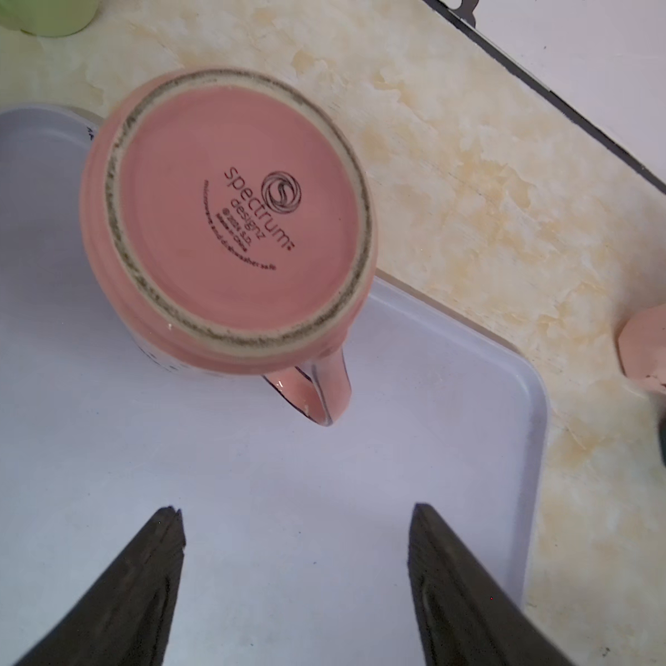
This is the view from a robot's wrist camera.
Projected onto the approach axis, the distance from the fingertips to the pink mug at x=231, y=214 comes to 0.036 m.
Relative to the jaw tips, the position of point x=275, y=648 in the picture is lower.
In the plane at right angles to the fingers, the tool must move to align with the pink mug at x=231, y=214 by 0.015 m to the left and 0.067 m up.
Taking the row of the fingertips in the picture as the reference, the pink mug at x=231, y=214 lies above it.
